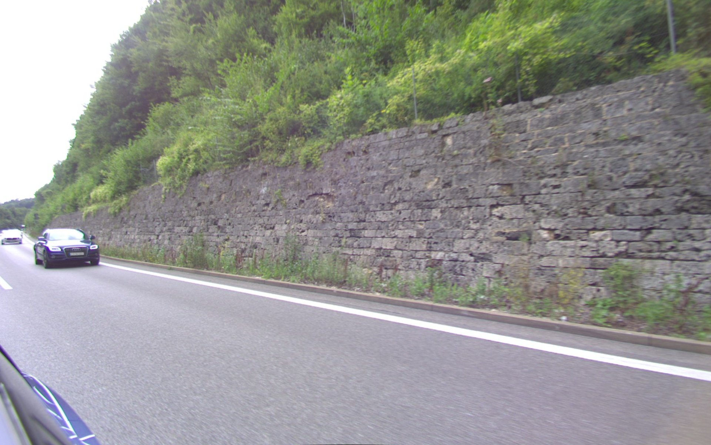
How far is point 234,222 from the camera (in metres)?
13.4

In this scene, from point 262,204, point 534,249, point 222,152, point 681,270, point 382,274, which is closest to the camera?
point 681,270

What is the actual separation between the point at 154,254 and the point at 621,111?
17.2 m

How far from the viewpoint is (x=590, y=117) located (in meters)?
6.43

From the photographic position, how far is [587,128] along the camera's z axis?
21.1 feet

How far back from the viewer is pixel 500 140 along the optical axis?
290 inches

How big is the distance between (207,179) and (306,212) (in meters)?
7.03

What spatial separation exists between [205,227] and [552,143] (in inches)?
493

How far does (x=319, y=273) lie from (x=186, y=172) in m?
11.1

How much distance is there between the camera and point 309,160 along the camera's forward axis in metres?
11.2

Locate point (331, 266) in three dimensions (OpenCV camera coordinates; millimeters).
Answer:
(-446, 1069, 9028)

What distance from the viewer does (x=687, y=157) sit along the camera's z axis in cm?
545

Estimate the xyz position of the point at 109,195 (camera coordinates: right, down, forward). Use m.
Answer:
(-16.33, -1.65, 25.06)

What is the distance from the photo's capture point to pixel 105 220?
86.7 feet

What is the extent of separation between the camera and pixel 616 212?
5878 mm

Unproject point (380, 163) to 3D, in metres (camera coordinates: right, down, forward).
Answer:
(0.78, -1.42, 9.34)

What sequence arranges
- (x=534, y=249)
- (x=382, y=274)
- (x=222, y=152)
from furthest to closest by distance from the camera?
(x=222, y=152) > (x=382, y=274) > (x=534, y=249)

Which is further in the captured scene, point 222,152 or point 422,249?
point 222,152

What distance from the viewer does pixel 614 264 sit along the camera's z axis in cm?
567

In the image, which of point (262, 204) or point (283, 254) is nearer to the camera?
point (283, 254)

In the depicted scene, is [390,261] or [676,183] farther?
[390,261]

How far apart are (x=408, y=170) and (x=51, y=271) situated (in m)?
14.6

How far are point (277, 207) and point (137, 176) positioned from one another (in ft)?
52.5
